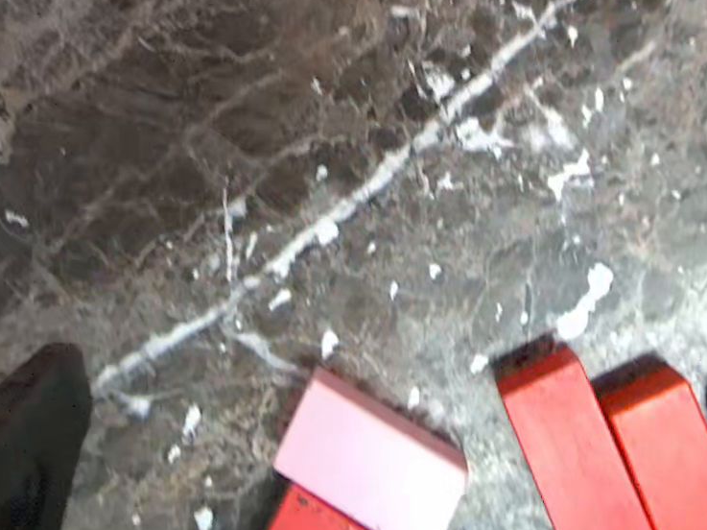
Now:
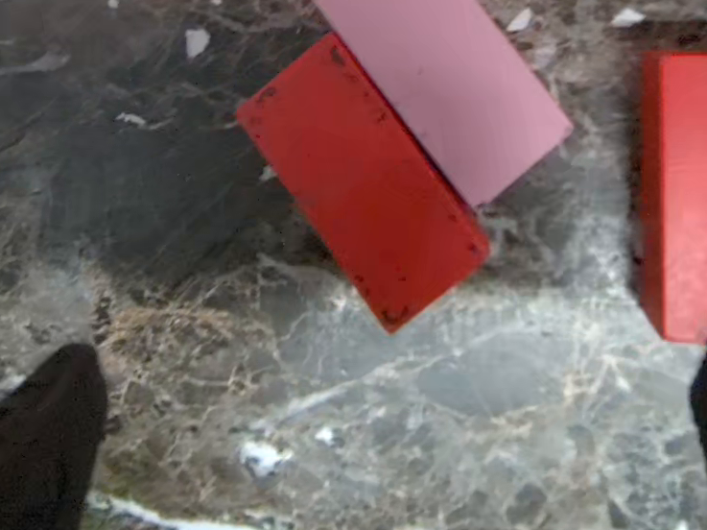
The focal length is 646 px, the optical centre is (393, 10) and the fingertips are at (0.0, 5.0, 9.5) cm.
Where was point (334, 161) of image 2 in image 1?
out of view
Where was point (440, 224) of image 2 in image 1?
out of view
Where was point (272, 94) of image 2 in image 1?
out of view
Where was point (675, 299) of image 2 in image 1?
out of view
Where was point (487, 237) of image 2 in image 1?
out of view
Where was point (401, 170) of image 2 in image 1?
out of view
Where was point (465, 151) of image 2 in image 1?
[409, 526]
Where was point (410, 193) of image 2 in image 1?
out of view
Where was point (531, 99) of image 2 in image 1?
[436, 468]
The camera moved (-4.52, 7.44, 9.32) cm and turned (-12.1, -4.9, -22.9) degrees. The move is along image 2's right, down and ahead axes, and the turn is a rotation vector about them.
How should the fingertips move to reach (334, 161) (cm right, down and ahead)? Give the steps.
Match in image 1: out of view, so can't triangulate
Depth by eye ~ 14.8 cm
Right of the camera ~ -1.4 cm
Down from the camera ~ 3.3 cm
Offset = (right, down, depth) - fingertips = (-1.4, 3.3, 14.8) - (0.0, 5.0, 9.5) = (-1.4, -1.7, 5.3) cm
Would closing now pinch that exact spot? no
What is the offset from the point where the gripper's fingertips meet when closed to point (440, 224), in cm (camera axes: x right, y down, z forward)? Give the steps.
Match in image 1: out of view, so can't triangulate
Depth by eye ~ 14.6 cm
Right of the camera ~ 1.1 cm
Down from the camera ~ 4.5 cm
Offset = (right, down, depth) - fingertips = (1.1, 4.5, 14.6) - (0.0, 5.0, 9.5) = (1.1, -0.5, 5.1) cm
Would closing now pinch that exact spot? no
